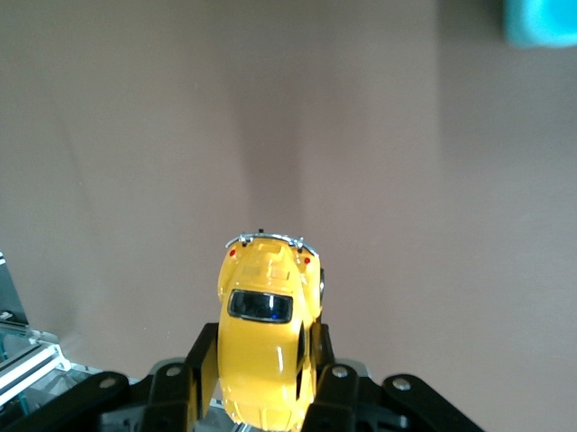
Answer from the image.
**Question:** Order pixel (533, 285) and pixel (309, 269) by distance to the camera: which is closest?
**Answer:** Pixel (309, 269) is closer.

**Question:** 30cm — is pixel (382, 13) closer than that to the camera? Yes or no?
**Answer:** yes

**Question:** distance camera pixel (99, 384)
Give it in centimetres.
**Answer:** Estimated at 10.6cm.

**Question:** Measure pixel (309, 269) to pixel (422, 54), straight line. Give it in centimetres.
**Answer:** 17.7cm

**Question:** How far does pixel (422, 54) lie from the point of view of this shot (centimetres)?
**Answer:** Depth: 23.4cm.

